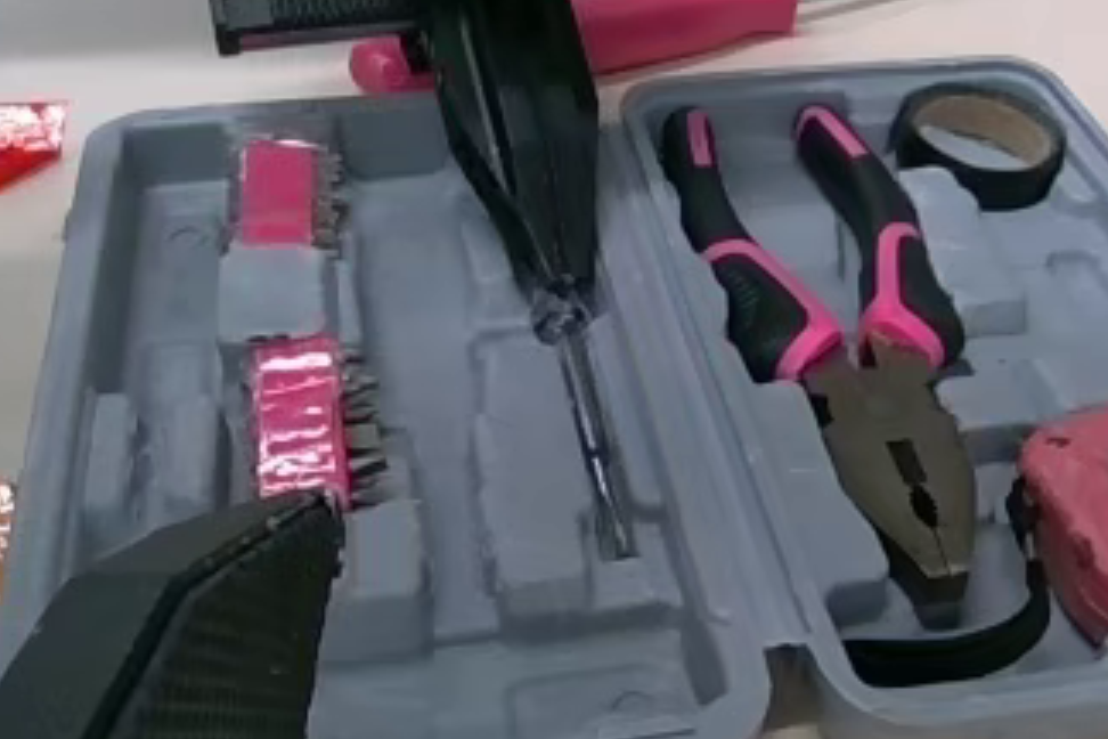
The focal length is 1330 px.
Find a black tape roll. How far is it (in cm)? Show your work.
Position in the image: (996, 121)
Edges: (906, 103), (1053, 177)
Apparent size = sqrt((1053 - 906)**2 + (177 - 103)**2) = 165 px
Real size ~ 4.2 cm
Depth = focal length * real size / apparent size = 1330 * 4.2 / 165 = 33.9 cm
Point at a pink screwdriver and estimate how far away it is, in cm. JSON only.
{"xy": [637, 22], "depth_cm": 38.1}
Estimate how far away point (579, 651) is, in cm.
22.5
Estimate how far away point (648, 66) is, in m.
0.391
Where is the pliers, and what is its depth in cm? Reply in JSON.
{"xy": [897, 449], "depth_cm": 25.6}
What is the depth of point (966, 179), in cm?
33.2
